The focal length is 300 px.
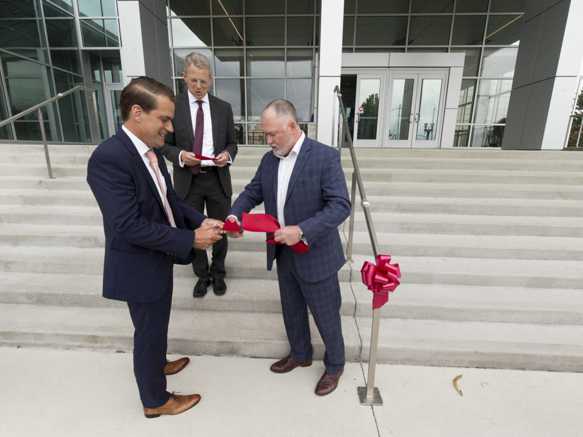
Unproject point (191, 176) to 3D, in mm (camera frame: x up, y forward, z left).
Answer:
(371, 2648, 892)

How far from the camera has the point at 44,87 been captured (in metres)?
10.0

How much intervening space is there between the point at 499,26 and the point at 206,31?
33.1ft

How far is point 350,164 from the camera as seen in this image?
16.2ft

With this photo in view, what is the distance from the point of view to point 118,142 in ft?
4.75

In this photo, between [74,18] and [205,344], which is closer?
[205,344]

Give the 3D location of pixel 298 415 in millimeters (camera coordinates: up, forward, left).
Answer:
(-1296, 1953, -44)

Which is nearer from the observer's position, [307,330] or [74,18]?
[307,330]

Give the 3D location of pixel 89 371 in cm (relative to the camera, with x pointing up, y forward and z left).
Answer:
(-119, 231, 158)

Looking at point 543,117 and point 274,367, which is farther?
point 543,117

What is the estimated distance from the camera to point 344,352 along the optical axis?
2.31 metres

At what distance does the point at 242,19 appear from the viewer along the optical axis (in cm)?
1011

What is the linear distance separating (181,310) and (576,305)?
370cm

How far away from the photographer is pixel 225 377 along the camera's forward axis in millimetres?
2274

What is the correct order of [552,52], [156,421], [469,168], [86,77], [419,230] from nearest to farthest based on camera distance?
[156,421]
[419,230]
[469,168]
[552,52]
[86,77]

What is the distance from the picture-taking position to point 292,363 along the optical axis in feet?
7.66

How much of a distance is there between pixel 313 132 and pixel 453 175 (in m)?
2.86

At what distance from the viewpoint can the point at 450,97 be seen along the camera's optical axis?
32.8 ft

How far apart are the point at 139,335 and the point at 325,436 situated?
1266 millimetres

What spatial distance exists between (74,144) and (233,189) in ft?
16.0

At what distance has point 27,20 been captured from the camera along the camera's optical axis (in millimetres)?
9471

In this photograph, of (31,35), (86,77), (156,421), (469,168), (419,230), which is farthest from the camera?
(86,77)

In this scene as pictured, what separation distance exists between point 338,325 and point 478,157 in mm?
4922
